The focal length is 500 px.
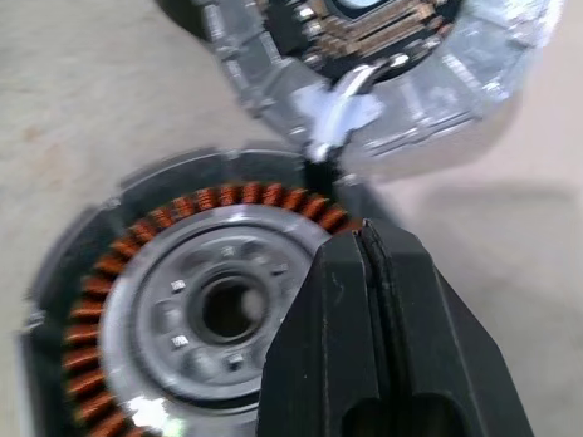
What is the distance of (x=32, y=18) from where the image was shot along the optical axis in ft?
0.737

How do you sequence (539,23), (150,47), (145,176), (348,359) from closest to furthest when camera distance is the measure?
(348,359), (539,23), (145,176), (150,47)

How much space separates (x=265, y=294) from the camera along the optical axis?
0.365 feet

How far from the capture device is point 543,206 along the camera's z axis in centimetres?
14.4

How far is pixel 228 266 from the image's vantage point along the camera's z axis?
0.376 feet

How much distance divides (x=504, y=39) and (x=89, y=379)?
0.111 m

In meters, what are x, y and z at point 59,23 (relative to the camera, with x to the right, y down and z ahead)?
(-0.103, -0.087, 0.221)

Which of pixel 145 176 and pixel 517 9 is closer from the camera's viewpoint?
pixel 517 9

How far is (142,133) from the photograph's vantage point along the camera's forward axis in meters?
0.179

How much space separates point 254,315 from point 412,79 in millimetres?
64

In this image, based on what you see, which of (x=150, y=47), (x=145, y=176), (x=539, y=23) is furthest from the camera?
(x=150, y=47)

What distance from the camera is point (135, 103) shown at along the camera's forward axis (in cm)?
18.9

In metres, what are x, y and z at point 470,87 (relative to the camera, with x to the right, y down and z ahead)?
(0.039, -0.028, 0.104)

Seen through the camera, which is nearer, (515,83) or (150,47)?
(515,83)

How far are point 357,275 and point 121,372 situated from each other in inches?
2.27

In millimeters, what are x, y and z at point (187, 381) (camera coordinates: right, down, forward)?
(-20, 32, 100)

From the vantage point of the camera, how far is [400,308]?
6.8 cm

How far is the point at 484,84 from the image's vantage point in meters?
0.102

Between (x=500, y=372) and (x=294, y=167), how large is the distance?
0.078 metres

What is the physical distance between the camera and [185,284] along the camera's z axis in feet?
0.369

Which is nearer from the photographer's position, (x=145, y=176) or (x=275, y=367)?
(x=275, y=367)

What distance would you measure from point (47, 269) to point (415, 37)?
0.101 metres

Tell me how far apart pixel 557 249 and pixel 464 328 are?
8.6 centimetres
